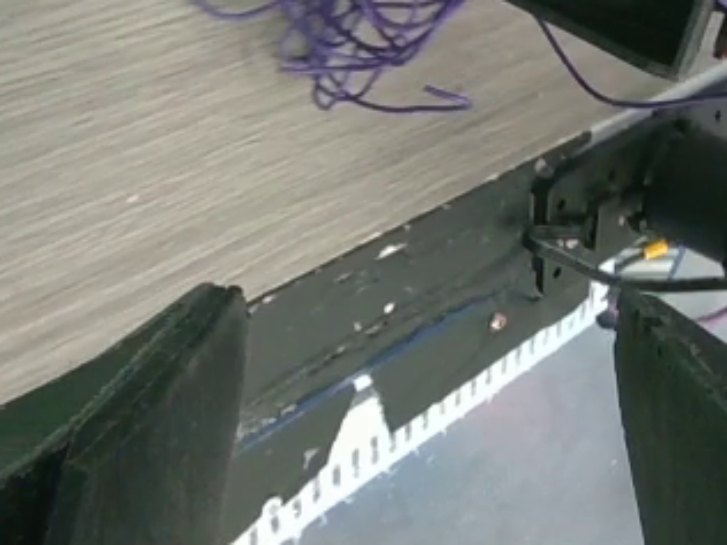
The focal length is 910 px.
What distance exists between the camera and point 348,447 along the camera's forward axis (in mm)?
408

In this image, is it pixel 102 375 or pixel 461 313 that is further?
pixel 461 313

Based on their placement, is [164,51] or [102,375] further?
[164,51]

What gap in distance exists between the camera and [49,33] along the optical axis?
0.24 m

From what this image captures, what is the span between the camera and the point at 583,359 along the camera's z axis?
52.3 cm

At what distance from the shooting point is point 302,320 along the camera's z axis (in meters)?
0.36

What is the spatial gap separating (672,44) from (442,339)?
23.5 cm

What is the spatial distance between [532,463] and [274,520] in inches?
7.61

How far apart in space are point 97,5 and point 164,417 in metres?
0.17

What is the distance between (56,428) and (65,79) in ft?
0.60

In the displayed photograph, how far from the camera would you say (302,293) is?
1.153 feet

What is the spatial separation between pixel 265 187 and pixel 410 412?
155 millimetres

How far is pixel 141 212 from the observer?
0.947ft

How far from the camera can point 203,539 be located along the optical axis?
0.13 metres

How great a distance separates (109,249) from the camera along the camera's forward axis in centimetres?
28.7

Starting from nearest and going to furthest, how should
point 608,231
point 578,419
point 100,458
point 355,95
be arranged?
point 100,458 → point 355,95 → point 608,231 → point 578,419

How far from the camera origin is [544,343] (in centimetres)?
48.4

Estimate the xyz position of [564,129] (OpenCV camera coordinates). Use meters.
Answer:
(0.096, -0.068, 0.420)

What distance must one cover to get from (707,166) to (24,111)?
326mm

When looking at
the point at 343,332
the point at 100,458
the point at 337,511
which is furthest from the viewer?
the point at 337,511

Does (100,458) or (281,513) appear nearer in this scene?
(100,458)

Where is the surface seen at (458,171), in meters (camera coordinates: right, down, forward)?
(0.041, -0.043, 0.380)

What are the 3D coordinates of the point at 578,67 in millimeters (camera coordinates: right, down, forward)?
(100, -95, 406)
